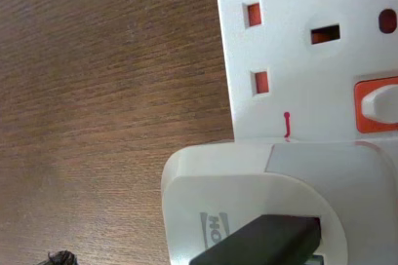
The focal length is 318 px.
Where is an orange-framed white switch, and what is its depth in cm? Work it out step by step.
Location: (392, 101)
Opposite edges: (391, 79), (396, 130)
Size in the image = √((396 − 391)² + (130 − 79)²) = 51 px
Actual size ≈ 1.5 cm
Distance = focal length × actual size ÷ size in the image = 318 × 1.5 ÷ 51 = 9.4 cm
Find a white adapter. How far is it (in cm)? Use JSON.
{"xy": [300, 193], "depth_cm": 7.3}
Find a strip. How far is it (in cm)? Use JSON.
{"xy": [329, 39], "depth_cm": 9.8}
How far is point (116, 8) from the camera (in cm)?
16.2
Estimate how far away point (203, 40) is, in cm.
14.4
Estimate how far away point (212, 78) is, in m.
0.145
